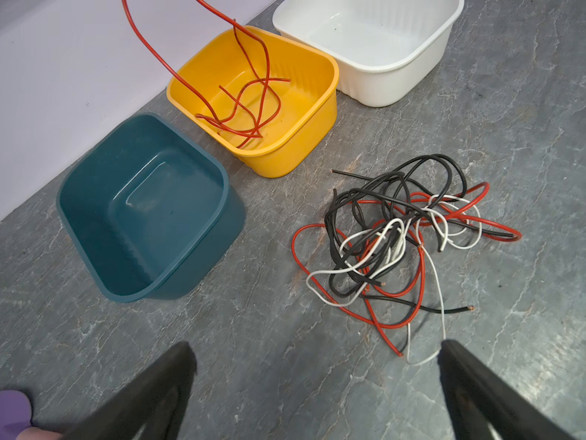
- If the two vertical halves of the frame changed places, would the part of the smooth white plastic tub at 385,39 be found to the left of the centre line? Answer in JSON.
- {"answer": "yes"}
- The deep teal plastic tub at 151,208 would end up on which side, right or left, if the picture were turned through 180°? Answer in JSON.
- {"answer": "right"}
